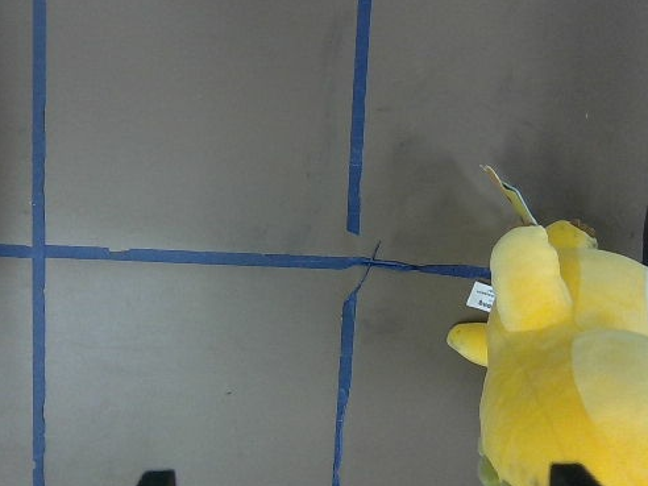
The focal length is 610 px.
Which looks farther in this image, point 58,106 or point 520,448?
point 58,106

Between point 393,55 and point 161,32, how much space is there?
174mm

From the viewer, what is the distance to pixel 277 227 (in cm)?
47.0

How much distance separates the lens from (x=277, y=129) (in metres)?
0.47

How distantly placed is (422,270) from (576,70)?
7.46 inches

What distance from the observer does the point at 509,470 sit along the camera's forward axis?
0.30 meters

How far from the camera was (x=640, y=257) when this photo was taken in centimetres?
47.9

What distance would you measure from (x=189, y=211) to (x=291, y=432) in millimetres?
192

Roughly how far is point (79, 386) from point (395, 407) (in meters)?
0.25

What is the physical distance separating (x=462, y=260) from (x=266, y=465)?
22.5 centimetres

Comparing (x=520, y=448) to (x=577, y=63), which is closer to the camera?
(x=520, y=448)

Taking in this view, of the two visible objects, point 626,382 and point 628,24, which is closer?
point 626,382

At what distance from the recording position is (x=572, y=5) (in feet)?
1.52

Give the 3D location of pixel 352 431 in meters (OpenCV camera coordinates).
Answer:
(0.022, 0.150, 0.484)

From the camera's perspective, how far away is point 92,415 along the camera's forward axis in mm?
478

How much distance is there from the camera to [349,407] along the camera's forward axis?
0.48 metres

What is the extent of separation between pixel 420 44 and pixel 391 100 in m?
0.05

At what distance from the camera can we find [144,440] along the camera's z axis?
1.575 feet

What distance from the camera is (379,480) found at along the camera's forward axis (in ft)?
1.60

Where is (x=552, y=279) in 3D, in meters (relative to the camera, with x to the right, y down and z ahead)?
(0.126, 0.020, 0.340)

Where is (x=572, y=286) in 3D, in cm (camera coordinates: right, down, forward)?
(14.2, 2.5, 35.2)
